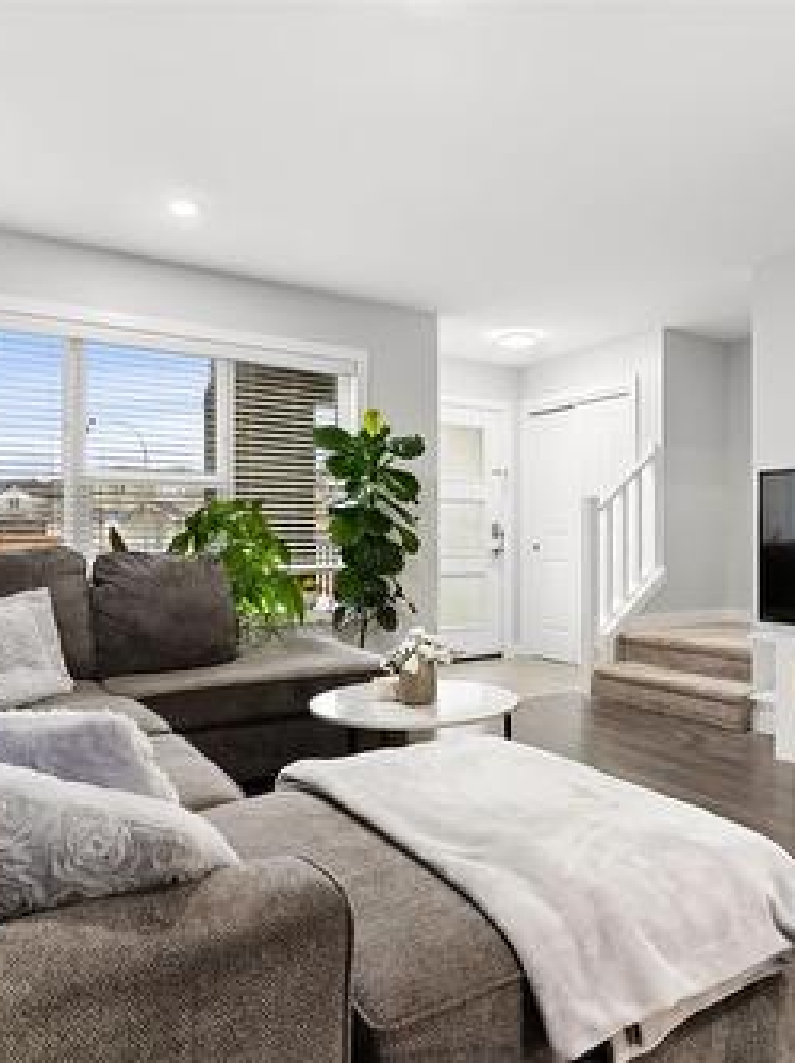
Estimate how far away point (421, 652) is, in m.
2.746
